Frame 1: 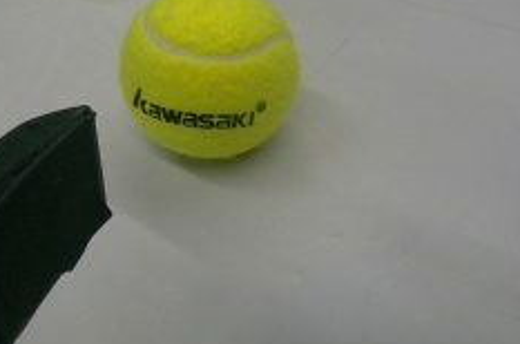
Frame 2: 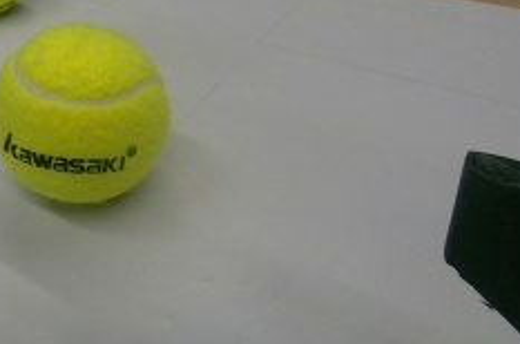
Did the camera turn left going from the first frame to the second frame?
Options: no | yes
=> no
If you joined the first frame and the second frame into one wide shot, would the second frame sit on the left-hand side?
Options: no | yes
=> no
